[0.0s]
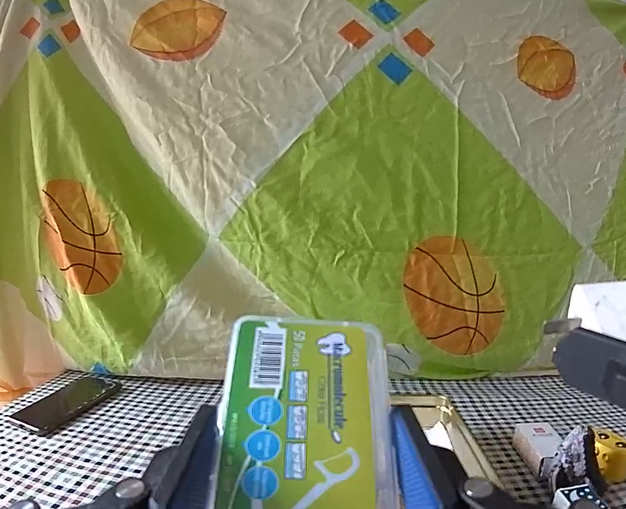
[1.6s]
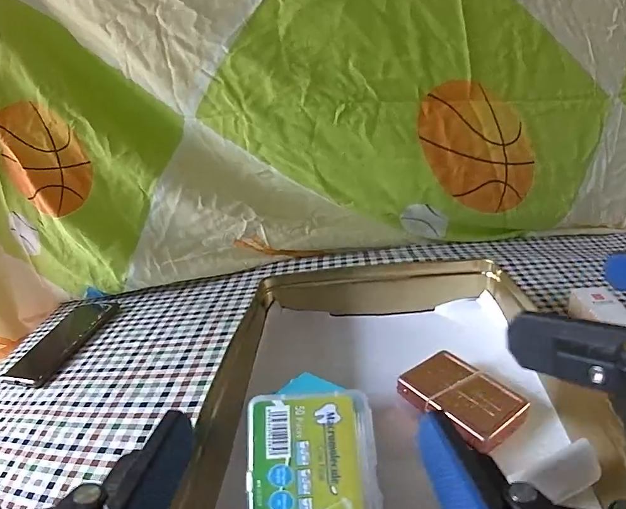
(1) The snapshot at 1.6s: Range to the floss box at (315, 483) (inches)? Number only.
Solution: 4.9
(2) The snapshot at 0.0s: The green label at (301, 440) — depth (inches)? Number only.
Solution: 3.7
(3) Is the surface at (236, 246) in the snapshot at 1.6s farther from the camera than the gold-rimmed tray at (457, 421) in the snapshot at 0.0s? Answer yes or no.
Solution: Yes
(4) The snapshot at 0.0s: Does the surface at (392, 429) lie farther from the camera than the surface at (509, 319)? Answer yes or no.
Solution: No
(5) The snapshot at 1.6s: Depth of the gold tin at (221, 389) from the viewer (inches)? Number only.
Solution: 7.8
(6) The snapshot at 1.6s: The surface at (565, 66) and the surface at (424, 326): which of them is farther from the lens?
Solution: surface at (565, 66)
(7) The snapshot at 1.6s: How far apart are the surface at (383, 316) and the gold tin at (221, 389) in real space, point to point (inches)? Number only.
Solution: 6.5
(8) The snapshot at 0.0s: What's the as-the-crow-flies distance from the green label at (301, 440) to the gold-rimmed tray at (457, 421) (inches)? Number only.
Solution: 9.9
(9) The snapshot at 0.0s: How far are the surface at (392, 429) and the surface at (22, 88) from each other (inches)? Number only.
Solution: 26.4
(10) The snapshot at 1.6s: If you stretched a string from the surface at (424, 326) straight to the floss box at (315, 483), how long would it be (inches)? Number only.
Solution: 7.7
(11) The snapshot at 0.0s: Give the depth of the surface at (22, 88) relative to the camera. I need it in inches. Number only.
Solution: 17.3
